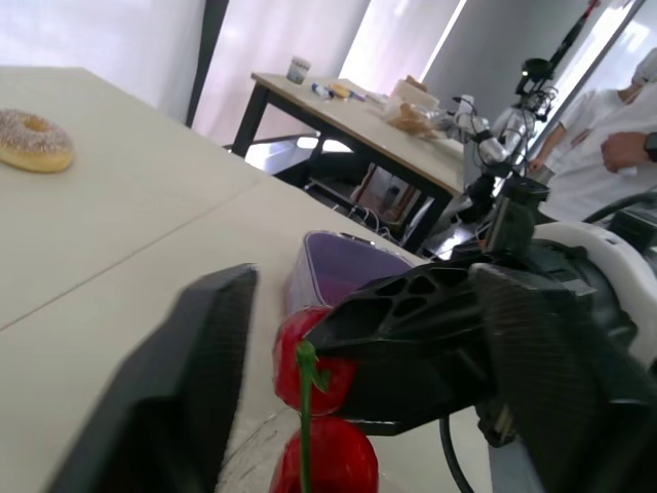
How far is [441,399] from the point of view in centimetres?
11.9

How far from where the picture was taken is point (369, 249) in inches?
18.15

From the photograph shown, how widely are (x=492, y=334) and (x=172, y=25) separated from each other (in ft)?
3.768

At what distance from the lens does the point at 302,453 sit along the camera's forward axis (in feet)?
0.288

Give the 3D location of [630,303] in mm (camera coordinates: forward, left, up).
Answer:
(126, -95, -18)

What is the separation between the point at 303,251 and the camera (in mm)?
375

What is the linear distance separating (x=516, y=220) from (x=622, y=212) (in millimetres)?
61

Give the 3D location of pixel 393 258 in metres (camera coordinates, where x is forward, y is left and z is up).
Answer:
(0.464, -0.073, -0.013)

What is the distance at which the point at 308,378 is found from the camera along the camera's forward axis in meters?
0.084

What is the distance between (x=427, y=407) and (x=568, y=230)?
0.084 meters

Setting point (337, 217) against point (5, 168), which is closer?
point (5, 168)

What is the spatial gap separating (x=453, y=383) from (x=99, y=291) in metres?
0.309

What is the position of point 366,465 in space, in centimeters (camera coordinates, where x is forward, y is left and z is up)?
(9.1, -0.8, -5.0)

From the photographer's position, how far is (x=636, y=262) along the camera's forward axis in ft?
0.427

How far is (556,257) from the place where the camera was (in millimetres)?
138

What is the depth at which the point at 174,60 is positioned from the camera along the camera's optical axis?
3.465 ft

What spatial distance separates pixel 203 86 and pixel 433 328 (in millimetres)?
1323

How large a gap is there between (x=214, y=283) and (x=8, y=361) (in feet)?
0.843

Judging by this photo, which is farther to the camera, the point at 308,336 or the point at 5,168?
the point at 5,168

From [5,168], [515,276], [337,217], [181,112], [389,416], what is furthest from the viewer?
[181,112]

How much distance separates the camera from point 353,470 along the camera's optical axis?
89 mm

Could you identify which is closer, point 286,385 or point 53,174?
point 286,385

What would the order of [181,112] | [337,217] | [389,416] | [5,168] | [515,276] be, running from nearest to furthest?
[515,276] → [389,416] → [5,168] → [337,217] → [181,112]
